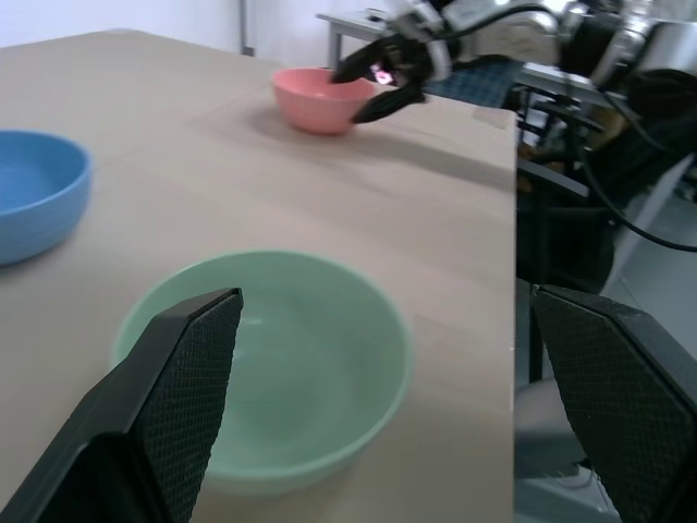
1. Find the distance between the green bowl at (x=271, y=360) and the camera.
240 mm
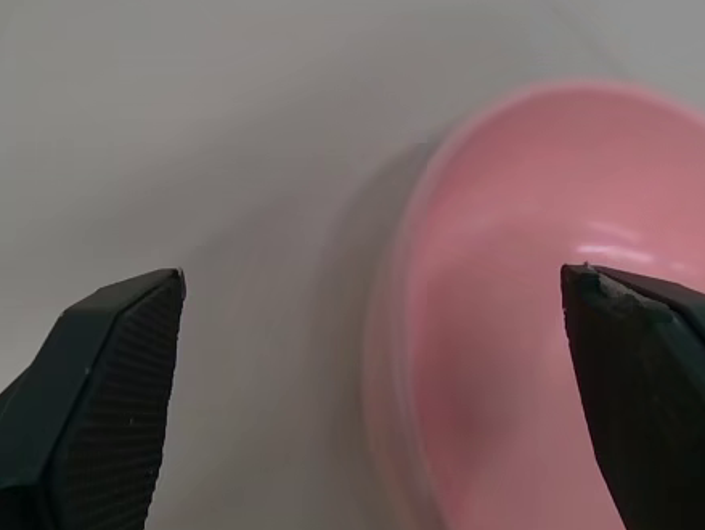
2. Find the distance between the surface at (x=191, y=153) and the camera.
169 mm
